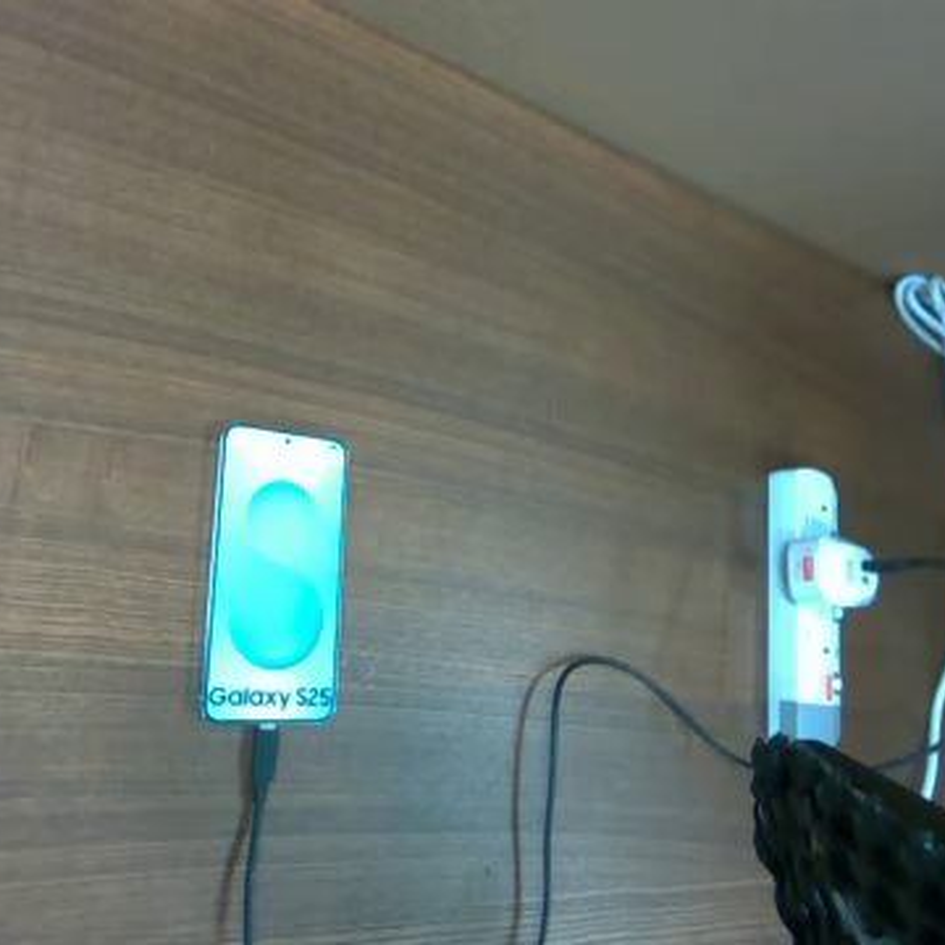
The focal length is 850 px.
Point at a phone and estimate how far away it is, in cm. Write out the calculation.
Position in the image: (282, 473)
Endpoints: (268, 719), (283, 430)
Span in pixels = √((283 − 268)² + (719 − 430)²) = 289 px
Real span ≈ 14.5 cm
Depth = focal length × real span / span in pixels = 850 × 14.5 / 289 = 42.6 cm
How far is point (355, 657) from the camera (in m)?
0.45
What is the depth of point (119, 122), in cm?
43.0
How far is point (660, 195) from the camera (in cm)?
64.4
